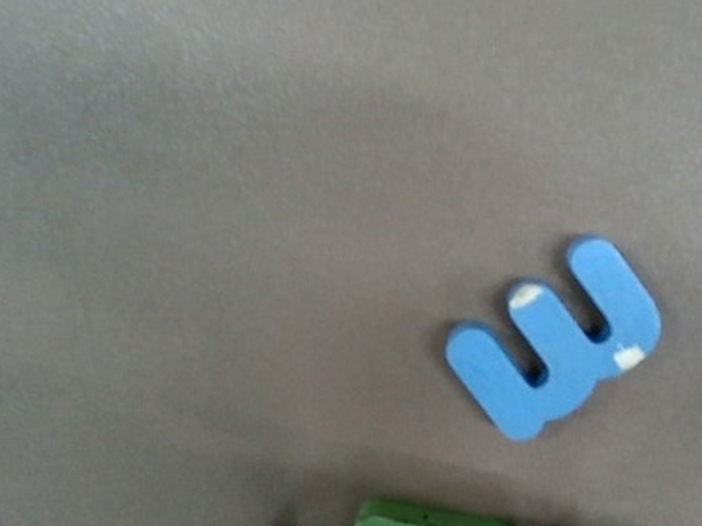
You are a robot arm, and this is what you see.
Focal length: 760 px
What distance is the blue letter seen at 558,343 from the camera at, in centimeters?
13.0 cm, roughly.
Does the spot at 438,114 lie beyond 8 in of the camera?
No
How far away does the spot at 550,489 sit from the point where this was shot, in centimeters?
The depth is 14.2 cm.
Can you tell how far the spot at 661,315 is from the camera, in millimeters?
Close to 134 mm.
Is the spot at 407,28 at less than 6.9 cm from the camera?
No
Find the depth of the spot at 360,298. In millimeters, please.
144 mm or so.
